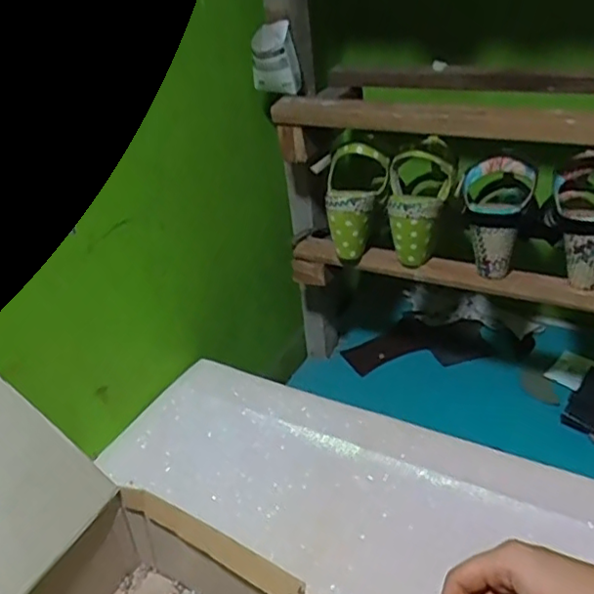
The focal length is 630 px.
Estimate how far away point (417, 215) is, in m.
0.732
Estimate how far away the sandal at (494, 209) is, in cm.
72.3
